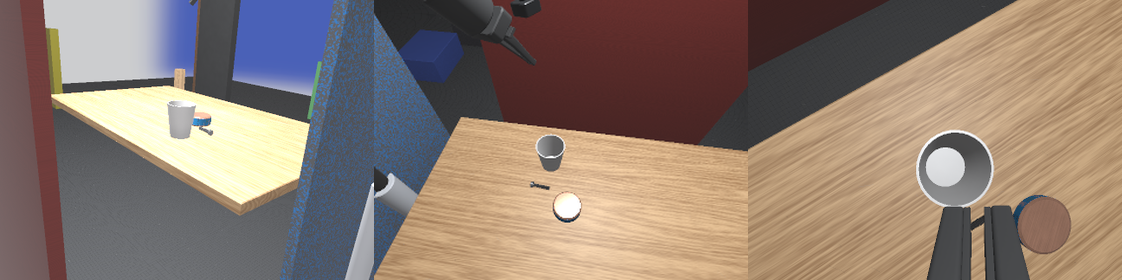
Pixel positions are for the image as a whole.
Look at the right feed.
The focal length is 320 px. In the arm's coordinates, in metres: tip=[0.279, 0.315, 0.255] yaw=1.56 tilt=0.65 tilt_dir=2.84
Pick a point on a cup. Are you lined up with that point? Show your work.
Cup: pixel (955, 168)
Where the gripper would land if lowered vertically: (922, 173)
Offset right in the image ≈ 0.051 m
Offset up in the image ≈ 0.003 m
Image right, in the arm's axes = (cos(yaw), sin(yaw)) = (cos(1.56), sin(1.56)) = (0.011, 1.000)
Image up, in the arm's axes = (-sin(yaw), cos(yaw)) = (-1.000, 0.011)
Move = offset right * image right + offset up * image up = 0.051 * (0.011, 1.000) + 0.003 * (-1.000, 0.011) = (-0.002, 0.051) m
New position = tip + move = (0.279, 0.315) + (-0.002, 0.051) = (0.277, 0.366) m
Length of the move = sqrt((-0.002)^2 + 0.051^2) = 0.051 m
Lined up (within 0.02 m)? 0.051 >= 0.02, so no
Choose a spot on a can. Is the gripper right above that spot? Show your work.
Can: pixel (1042, 224)
Where the gripper would land if lowered vertically: (922, 173)
Offset right in the image ≈ 0.174 m
Offset up in the image ≈ -0.081 m
Image right, in the arm's axes = (cos(yaw), sin(yaw)) = (cos(1.56), sin(1.56)) = (0.011, 1.000)
Image up, in the arm's axes = (-sin(yaw), cos(yaw)) = (-1.000, 0.011)
Move = offset right * image right + offset up * image up = 0.174 * (0.011, 1.000) + (-0.081) * (-1.000, 0.011) = (0.083, 0.173) m
New position = tip + move = (0.279, 0.315) + (0.083, 0.173) = (0.362, 0.488) m
Length of the move = sqrt(0.083^2 + 0.173^2) = 0.192 m
Lined up (within 0.02 m)? 0.192 >= 0.02, so no
